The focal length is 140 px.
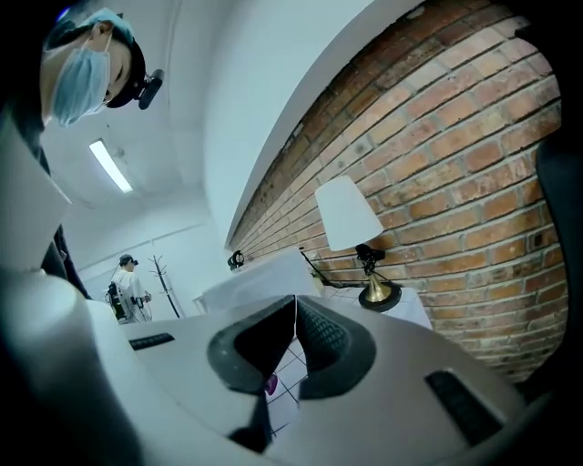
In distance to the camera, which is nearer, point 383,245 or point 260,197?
point 383,245

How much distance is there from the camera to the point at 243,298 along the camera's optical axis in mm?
321

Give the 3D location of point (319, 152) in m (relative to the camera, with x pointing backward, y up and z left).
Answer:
(-0.483, 0.291, -0.093)

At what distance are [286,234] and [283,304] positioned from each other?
76.0cm

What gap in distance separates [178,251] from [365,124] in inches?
141.41

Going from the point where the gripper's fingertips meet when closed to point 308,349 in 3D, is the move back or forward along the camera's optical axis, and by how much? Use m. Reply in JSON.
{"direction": "back", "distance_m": 0.024}

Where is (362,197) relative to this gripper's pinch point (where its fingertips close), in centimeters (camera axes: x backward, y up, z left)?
(-22.1, 13.4, -17.8)

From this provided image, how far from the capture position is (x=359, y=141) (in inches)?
14.09

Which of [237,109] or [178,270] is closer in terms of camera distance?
[237,109]

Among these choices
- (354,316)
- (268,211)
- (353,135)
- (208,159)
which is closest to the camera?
(354,316)

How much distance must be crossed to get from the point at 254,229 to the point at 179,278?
2565mm

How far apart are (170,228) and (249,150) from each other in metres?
3.222

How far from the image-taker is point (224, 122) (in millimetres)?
789

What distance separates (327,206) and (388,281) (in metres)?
0.312

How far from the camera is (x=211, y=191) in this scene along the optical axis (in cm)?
194.2

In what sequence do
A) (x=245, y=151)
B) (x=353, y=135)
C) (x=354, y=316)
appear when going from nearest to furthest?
1. (x=354, y=316)
2. (x=353, y=135)
3. (x=245, y=151)

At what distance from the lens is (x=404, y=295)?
31.0 centimetres

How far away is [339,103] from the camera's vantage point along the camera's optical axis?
34.8 cm

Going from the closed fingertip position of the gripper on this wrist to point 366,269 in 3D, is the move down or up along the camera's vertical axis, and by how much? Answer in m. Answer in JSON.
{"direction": "down", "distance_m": 0.066}

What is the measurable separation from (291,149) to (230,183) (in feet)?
2.061

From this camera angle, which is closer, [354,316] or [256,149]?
[354,316]

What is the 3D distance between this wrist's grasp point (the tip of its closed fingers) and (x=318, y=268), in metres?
0.628

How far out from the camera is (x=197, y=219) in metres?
2.806

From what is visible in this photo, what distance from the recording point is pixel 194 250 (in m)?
2.636

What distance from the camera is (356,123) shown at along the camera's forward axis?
340 millimetres

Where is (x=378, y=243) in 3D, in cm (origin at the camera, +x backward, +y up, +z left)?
(-41.5, -4.9, -27.6)

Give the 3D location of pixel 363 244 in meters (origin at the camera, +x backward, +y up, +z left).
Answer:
(-0.383, -0.047, -0.202)
